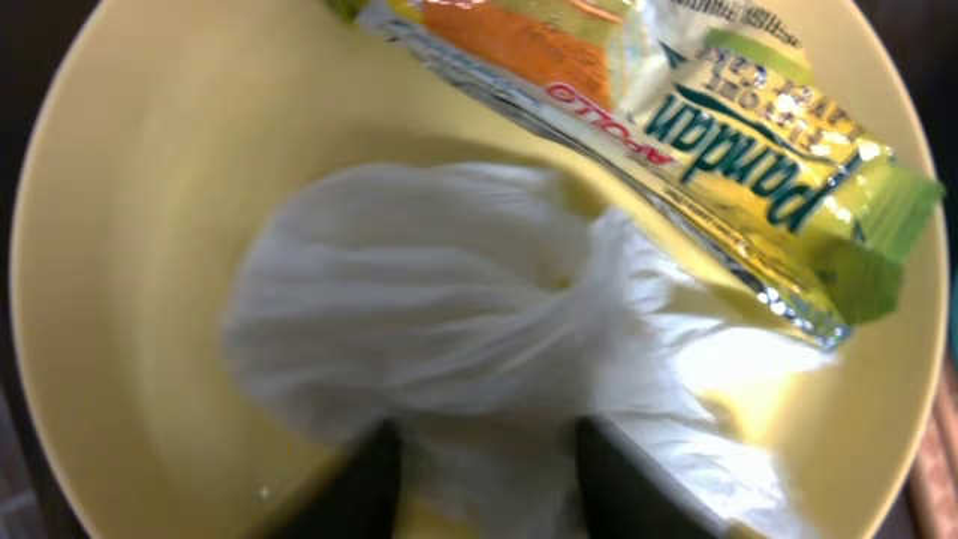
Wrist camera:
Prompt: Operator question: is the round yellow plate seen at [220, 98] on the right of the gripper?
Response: Nope.

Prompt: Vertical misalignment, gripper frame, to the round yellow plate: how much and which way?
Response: Up 2.3 inches.

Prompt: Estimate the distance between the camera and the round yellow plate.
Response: Around 4.4 inches.

